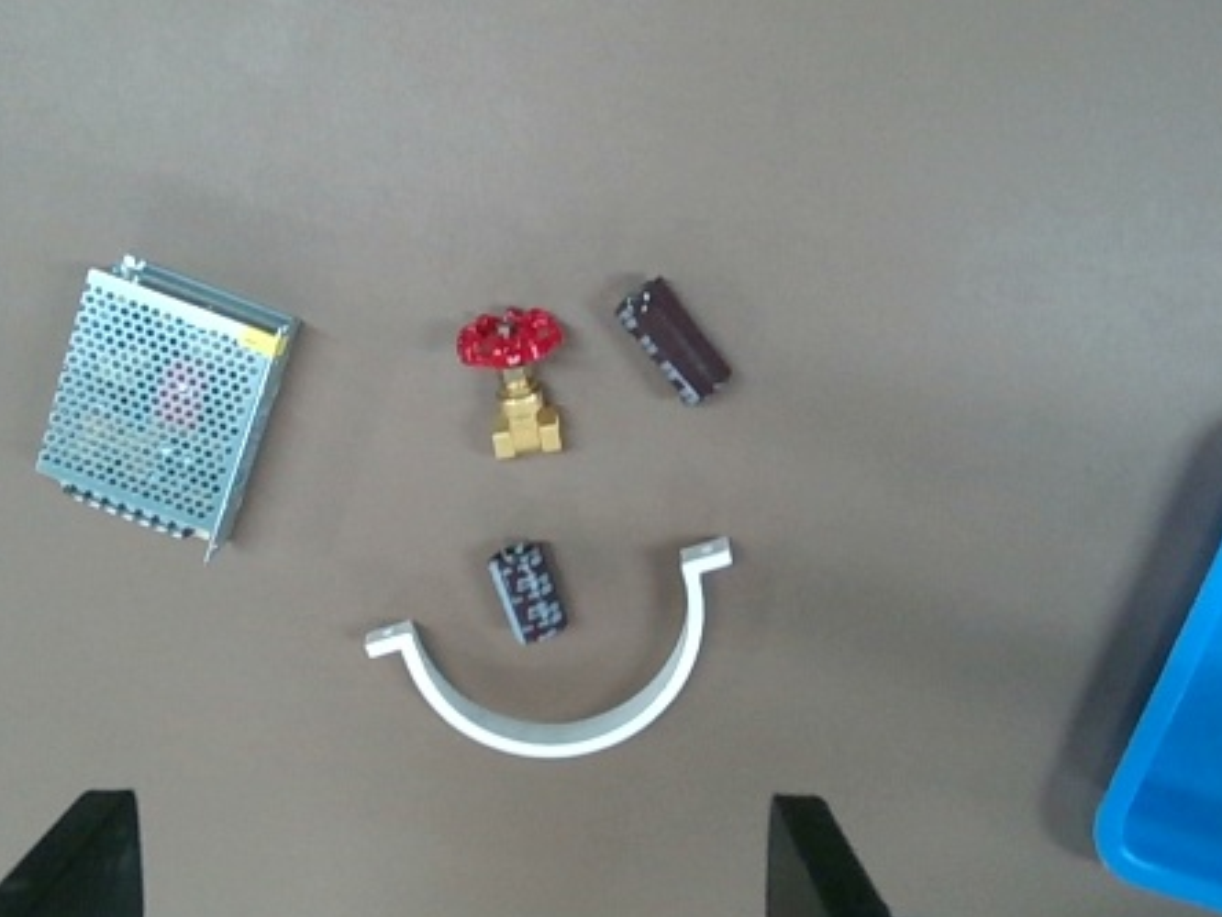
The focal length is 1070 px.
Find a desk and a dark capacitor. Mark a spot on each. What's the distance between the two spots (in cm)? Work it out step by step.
Desk: pixel (871, 56), depth ≈ 51.6 cm
Dark capacitor: pixel (672, 337), depth ≈ 52.6 cm
Offset across the image ≈ 16.6 cm
Depth offset = 52.6 − 51.6 = 1.0 cm
Total distance = √(offset across the image² + depth offset²) = √(16.6² + 1.0²) = 16.6 cm
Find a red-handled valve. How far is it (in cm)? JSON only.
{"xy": [513, 378], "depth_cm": 53.3}
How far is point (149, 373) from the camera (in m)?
0.533
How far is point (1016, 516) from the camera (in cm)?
55.7
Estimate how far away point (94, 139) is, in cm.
54.3
